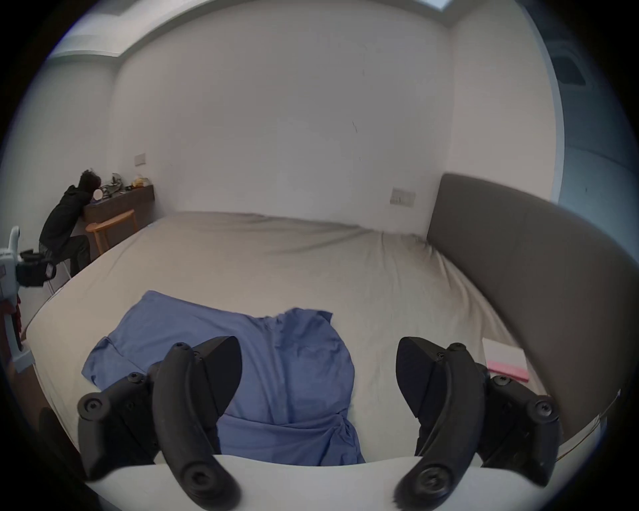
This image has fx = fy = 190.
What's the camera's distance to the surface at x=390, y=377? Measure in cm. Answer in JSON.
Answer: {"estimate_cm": 36.2}
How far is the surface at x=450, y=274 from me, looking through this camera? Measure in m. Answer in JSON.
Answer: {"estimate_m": 0.809}
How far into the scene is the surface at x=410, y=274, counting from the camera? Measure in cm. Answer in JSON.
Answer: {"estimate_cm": 78.1}
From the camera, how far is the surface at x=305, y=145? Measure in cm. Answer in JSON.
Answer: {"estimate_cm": 105.1}
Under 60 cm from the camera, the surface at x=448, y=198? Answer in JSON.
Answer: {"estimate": false}
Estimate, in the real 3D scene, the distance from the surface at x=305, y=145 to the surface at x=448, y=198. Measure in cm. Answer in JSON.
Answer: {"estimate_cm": 95.6}
